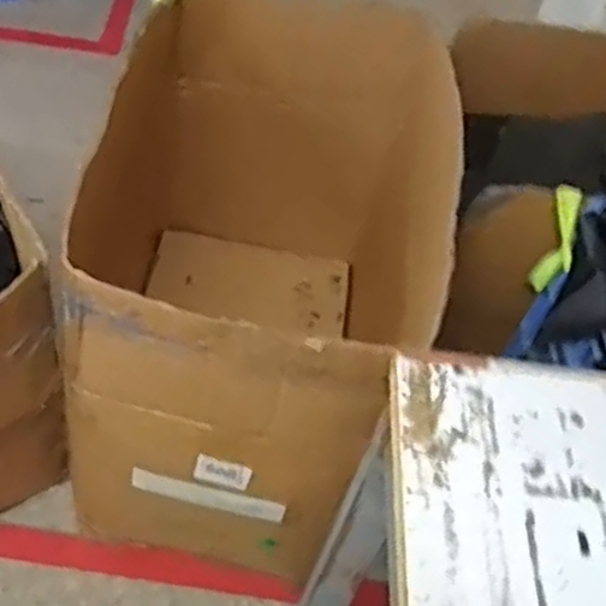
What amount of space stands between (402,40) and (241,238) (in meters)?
0.456

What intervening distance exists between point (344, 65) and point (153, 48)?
33.4 centimetres

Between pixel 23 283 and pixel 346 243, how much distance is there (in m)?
0.779

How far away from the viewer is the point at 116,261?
1.558m

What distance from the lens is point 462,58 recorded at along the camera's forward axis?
1395mm

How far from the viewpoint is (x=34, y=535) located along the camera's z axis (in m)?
1.292

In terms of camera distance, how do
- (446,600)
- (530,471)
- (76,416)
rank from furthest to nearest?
(76,416), (530,471), (446,600)

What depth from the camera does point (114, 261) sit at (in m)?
1.554

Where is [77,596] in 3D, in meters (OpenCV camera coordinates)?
(-0.343, 0.450, 1.241)

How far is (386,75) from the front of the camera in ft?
4.600

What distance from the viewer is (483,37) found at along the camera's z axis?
1.379 m

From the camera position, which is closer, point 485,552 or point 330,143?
point 485,552

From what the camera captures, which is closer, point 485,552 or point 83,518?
point 485,552

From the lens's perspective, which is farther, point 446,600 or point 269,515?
point 269,515

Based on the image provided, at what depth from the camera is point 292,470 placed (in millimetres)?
1057

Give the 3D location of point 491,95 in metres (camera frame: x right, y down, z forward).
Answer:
(0.285, -0.322, 1.425)

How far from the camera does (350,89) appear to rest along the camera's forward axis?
1.423 meters

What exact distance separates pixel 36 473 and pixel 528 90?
3.184ft

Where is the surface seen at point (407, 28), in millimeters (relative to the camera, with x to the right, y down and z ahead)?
(150, -415, 1364)

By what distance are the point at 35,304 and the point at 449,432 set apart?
55.4 centimetres

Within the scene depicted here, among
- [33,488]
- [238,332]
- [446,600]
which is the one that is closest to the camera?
[446,600]

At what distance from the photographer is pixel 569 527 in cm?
62.2

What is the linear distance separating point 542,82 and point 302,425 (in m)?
0.735
